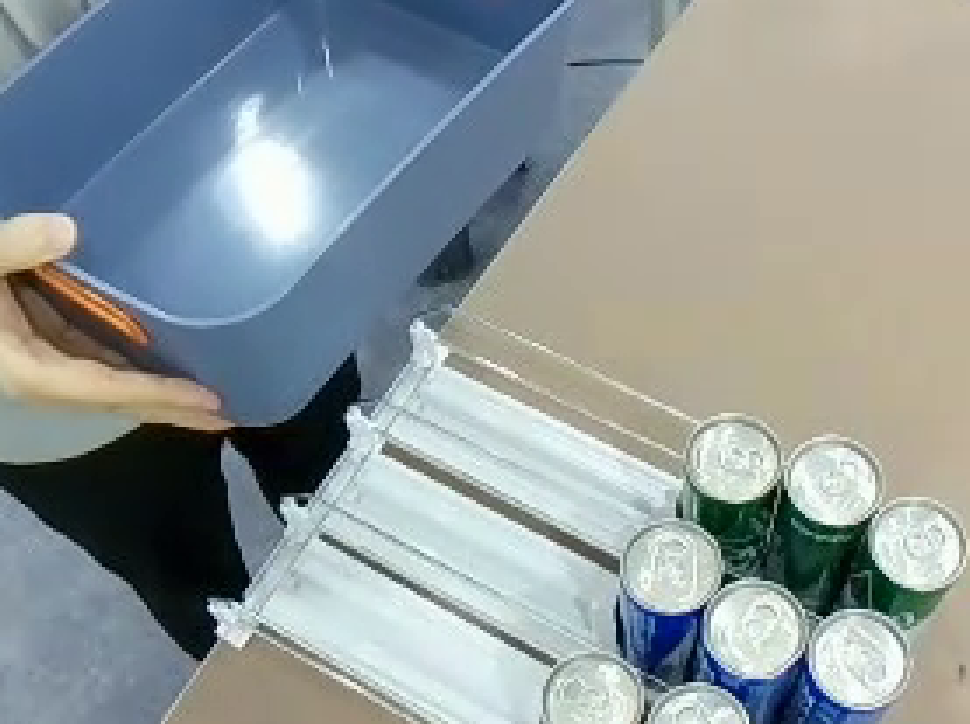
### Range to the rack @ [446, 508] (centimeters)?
~79.3 centimeters

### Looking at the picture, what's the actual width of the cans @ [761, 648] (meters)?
~0.048 meters

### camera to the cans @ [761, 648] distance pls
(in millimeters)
~601 millimeters

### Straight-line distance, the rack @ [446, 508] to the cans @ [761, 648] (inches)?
~10.4 inches

